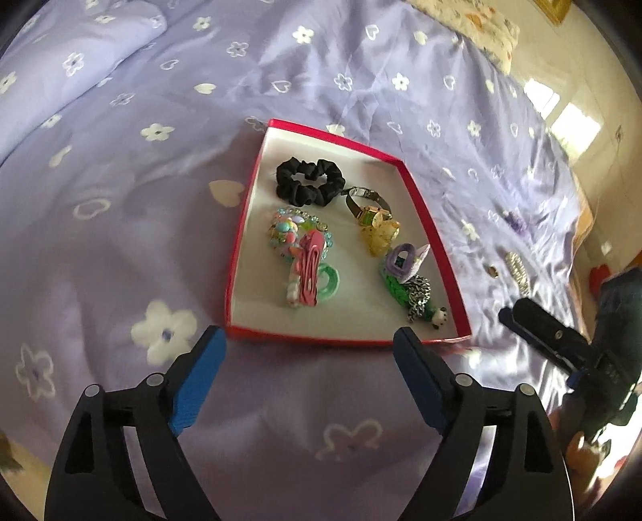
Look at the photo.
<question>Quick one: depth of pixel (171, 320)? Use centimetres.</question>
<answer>Around 13.9cm.</answer>
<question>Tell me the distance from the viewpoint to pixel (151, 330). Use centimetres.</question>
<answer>About 12.9cm.</answer>
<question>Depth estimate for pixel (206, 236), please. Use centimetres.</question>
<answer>Approximately 18.9cm.</answer>
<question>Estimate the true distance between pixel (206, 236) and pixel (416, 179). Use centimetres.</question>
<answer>They're about 35.1cm apart.</answer>
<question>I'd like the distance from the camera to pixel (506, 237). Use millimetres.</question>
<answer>That's 393mm.</answer>
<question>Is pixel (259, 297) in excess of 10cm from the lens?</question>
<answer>yes</answer>
